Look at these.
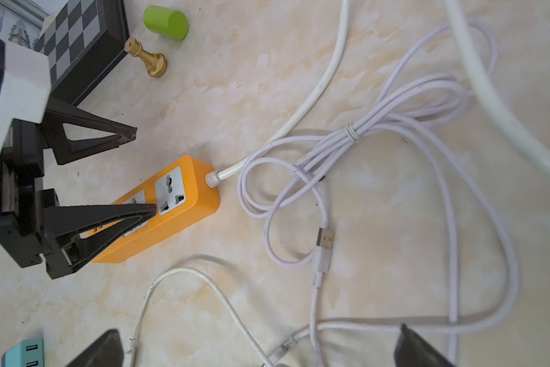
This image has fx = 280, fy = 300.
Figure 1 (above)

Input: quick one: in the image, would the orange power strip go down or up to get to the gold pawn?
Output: Up.
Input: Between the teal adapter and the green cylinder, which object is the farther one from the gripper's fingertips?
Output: The teal adapter.
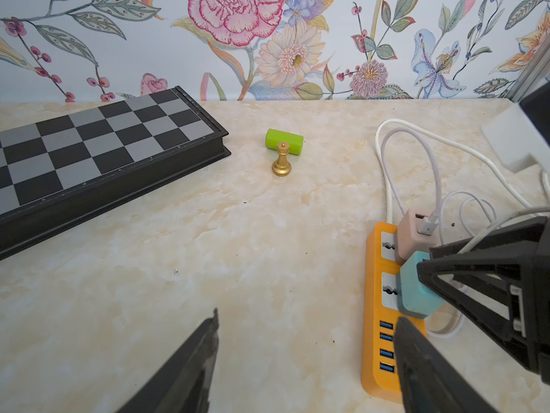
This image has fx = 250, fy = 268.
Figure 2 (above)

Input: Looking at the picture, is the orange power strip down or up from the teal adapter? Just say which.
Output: Down.
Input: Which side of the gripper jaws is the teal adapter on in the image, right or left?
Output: Right.
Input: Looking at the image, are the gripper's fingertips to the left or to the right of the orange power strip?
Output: Left.
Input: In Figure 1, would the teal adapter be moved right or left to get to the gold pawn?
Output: Right.
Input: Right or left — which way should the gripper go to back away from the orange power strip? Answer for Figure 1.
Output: Right.
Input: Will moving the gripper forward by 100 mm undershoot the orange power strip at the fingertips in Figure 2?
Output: No.
